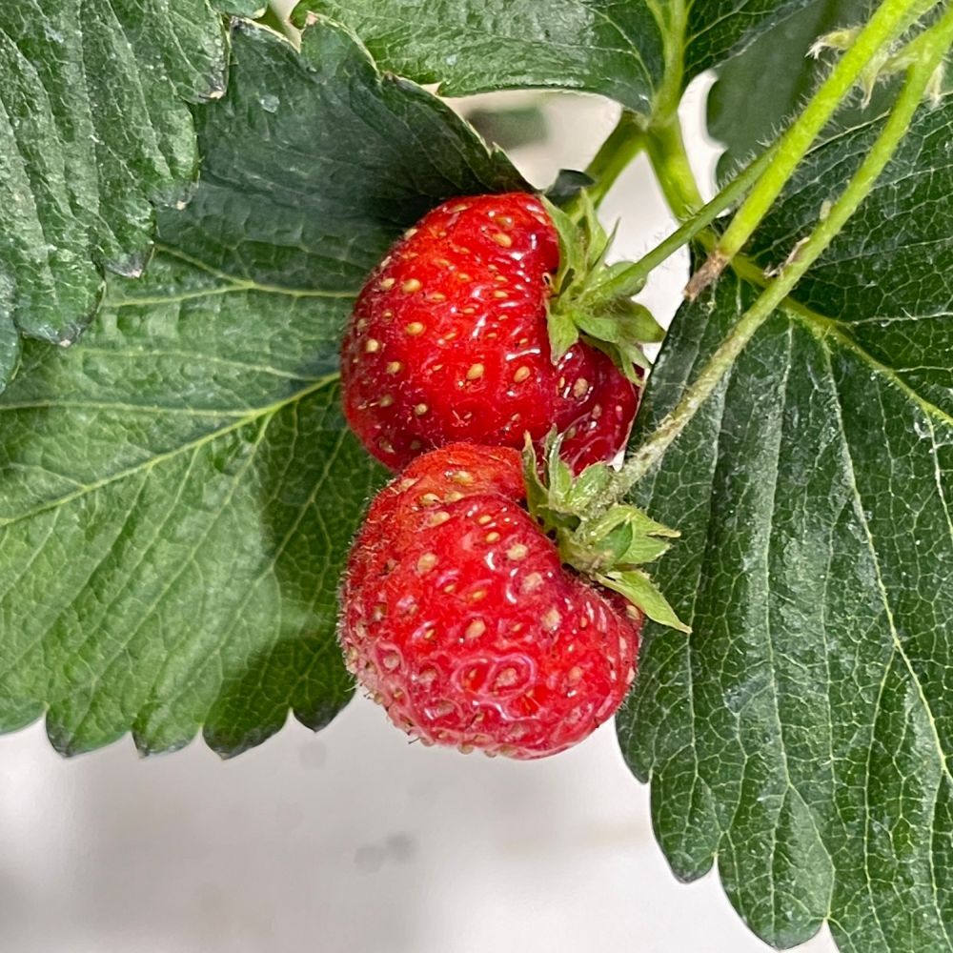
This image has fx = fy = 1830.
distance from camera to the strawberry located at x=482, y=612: 6.6 in
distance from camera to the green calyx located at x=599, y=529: 6.5 in
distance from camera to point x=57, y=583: 8.1 in
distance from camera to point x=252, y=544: 8.4 in
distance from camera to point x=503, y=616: 6.5 in
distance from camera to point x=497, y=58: 7.4 in
